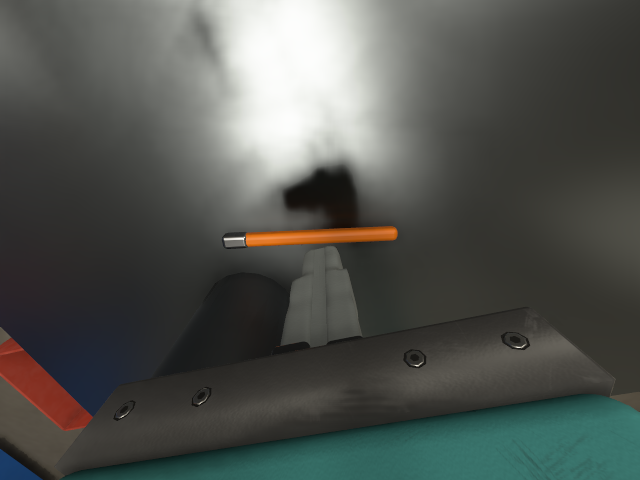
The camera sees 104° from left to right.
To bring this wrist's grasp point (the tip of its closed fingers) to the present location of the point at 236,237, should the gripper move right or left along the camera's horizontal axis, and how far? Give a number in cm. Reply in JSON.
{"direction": "left", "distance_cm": 8.1}

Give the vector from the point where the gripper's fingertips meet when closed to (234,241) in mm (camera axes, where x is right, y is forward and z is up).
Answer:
(-83, 82, 12)

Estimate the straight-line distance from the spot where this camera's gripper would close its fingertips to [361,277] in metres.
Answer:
0.125

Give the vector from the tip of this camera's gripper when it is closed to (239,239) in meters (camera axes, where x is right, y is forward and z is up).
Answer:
(-0.078, 0.082, 0.014)

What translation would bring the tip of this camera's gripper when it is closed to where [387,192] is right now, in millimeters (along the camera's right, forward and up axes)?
(60, 77, 57)

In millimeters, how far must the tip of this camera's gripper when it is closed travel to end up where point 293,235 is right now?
88

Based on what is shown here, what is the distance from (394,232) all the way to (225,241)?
15.9 centimetres

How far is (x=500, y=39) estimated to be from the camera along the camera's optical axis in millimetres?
183

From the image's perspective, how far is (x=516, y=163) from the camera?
21.8 centimetres

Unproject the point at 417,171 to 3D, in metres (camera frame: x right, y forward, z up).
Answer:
(0.087, 0.221, 0.061)

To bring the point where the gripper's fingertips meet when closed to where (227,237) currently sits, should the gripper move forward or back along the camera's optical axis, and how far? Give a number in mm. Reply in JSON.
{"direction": "forward", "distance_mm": 82}

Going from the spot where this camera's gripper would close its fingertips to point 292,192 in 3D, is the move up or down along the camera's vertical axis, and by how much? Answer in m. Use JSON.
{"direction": "up", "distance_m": 0.057}

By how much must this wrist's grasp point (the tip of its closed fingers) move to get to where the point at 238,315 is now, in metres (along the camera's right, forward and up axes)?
(-0.070, 0.053, -0.049)

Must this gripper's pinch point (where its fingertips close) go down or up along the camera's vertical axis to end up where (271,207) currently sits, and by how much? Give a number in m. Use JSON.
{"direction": "up", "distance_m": 0.044}

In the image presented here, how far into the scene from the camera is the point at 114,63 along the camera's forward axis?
18.9 cm

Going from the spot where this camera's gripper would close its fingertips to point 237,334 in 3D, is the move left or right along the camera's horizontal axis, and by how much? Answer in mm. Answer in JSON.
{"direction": "left", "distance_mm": 65}

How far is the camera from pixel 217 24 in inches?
7.06

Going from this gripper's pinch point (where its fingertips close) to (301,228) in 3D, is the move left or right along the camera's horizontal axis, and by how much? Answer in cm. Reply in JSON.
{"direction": "left", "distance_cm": 2.0}
